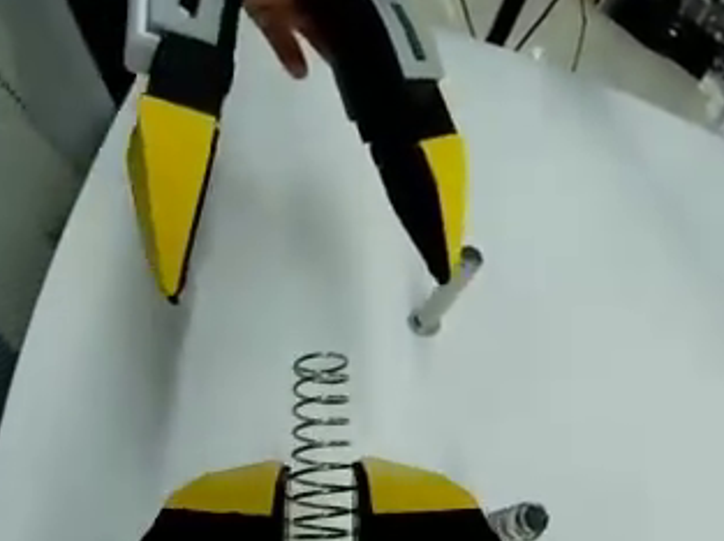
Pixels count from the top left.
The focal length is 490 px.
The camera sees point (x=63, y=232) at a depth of 22.6 cm.
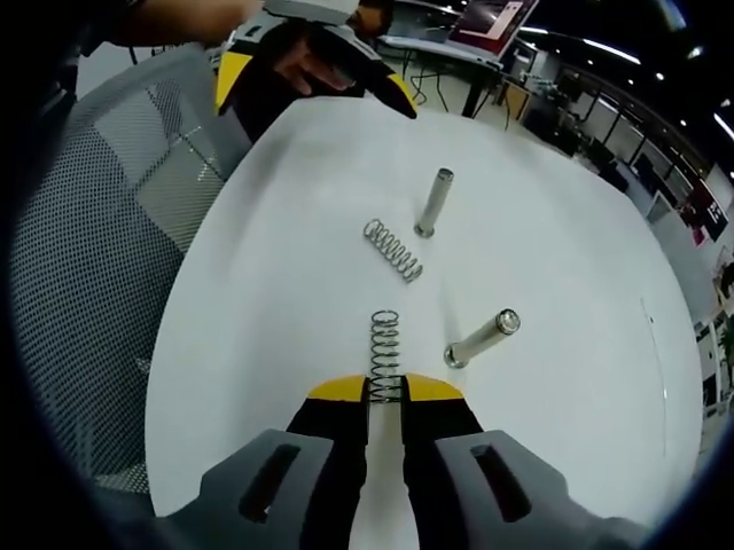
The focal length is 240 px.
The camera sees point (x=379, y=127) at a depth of 31.7 cm.
